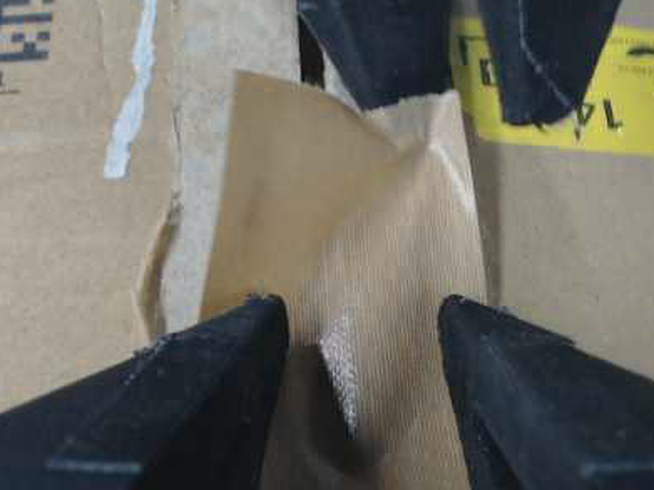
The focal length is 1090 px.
Find the distance between the tape at pixel column 340, row 363 and the camera. In cm, please. Leave out the unit.
Answer:
16.8
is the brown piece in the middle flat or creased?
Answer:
creased and buckled
How distant is the tape at pixel column 340, row 363 from the point at column 178, row 69, in cm? Leave out the unit.
Answer:
6.9
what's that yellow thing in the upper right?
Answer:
a label with black print
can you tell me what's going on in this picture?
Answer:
black gripper fingers are around a piece of brown, paper-like material lying over cardboard, with a yellow printed label off to the upper right.
